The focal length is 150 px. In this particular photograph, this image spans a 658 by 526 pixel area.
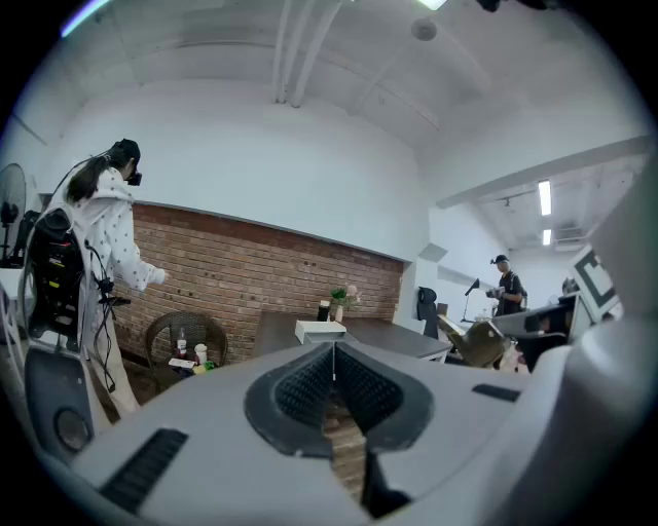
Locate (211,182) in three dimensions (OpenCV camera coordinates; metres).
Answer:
(-0.917, -0.621, 0.922)

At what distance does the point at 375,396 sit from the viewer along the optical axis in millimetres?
62

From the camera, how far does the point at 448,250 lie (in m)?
1.59

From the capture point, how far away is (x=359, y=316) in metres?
1.49

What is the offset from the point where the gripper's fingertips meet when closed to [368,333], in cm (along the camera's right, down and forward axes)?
(25.1, 44.3, 92.5)

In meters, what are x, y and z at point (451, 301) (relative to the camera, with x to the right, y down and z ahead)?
(1.936, 0.611, 2.114)

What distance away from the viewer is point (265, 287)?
118.5cm

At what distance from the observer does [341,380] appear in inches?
3.65

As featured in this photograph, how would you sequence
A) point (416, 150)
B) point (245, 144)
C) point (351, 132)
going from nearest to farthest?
point (245, 144), point (351, 132), point (416, 150)

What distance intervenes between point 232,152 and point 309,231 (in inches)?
37.09

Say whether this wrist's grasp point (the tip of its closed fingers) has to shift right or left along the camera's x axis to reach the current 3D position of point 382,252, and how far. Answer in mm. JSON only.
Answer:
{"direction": "right", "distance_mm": 488}

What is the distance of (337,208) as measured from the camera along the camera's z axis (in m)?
1.30

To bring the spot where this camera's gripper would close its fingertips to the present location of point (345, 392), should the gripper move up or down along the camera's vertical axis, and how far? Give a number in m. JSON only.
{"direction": "down", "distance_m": 0.034}

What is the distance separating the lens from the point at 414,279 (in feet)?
5.14

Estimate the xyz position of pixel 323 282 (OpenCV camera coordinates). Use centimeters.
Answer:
(-7.8, 16.2, 137.2)

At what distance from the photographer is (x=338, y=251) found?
1447mm

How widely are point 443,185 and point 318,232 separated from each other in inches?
60.32

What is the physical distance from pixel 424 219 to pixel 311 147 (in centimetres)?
139.8

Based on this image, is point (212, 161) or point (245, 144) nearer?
point (212, 161)

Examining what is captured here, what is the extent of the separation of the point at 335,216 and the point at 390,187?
2.625 feet

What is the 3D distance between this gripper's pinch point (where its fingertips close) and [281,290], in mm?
1210

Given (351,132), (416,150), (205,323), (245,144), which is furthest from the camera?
(416,150)

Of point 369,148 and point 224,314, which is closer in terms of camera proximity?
point 224,314

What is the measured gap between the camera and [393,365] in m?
0.07

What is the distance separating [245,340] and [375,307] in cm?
127.2

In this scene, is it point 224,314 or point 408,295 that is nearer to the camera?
point 224,314

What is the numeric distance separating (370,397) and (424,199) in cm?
207.6
